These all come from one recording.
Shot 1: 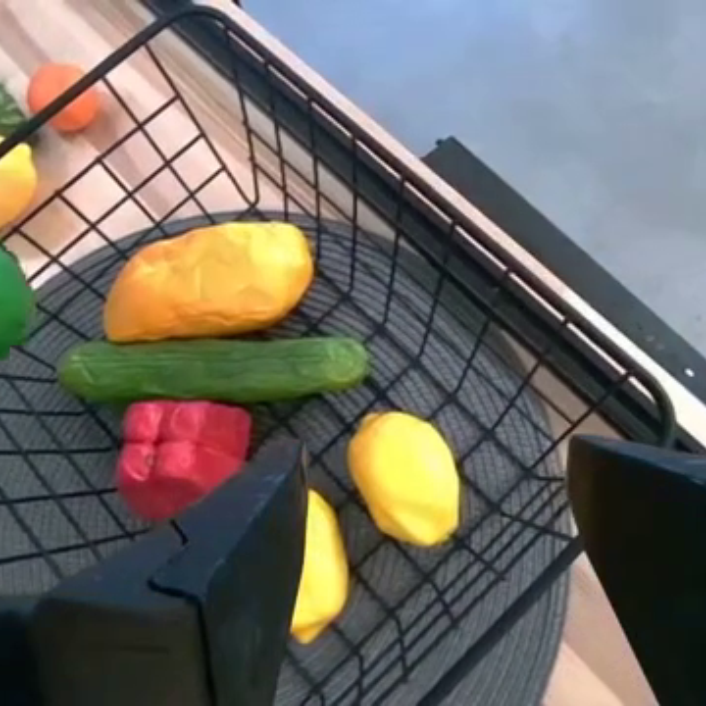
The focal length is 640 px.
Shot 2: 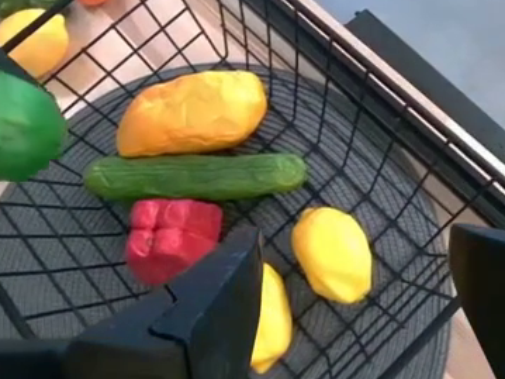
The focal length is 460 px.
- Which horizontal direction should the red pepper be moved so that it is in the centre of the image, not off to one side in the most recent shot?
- right
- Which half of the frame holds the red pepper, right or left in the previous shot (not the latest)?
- left
